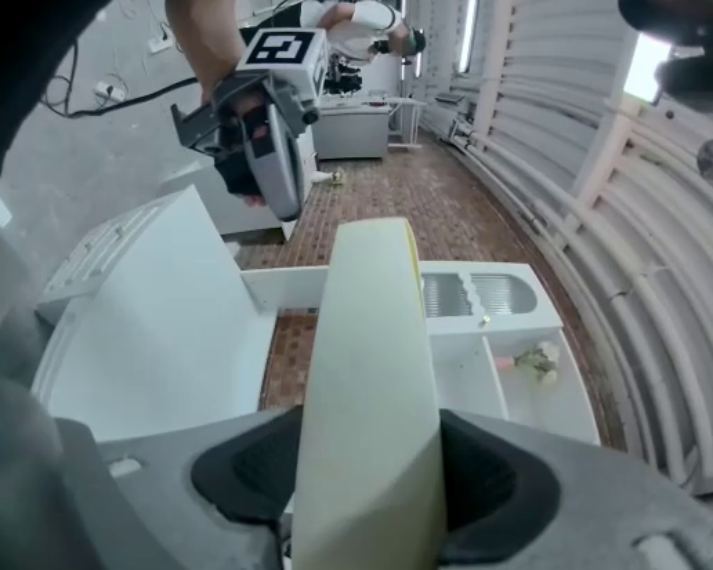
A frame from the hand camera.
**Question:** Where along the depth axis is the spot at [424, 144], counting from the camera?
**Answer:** approx. 311.2 cm

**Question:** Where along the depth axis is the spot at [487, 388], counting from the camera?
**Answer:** approx. 49.7 cm

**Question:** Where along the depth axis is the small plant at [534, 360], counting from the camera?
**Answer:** approx. 51.3 cm

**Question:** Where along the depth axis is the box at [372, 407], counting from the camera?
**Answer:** approx. 8.0 cm

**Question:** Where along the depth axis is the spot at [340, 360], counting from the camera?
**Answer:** approx. 9.7 cm

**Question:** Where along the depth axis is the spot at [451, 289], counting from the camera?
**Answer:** approx. 66.6 cm

